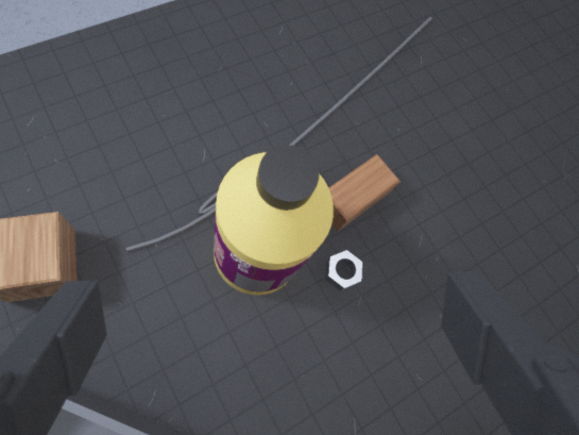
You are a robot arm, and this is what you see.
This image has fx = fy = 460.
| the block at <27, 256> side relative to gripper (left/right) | Left. |
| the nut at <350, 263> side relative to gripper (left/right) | Right. |
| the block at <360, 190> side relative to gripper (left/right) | Right. |
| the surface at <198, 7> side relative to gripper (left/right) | Left. |
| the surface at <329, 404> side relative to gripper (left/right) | Right. |
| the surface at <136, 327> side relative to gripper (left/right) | Left. |
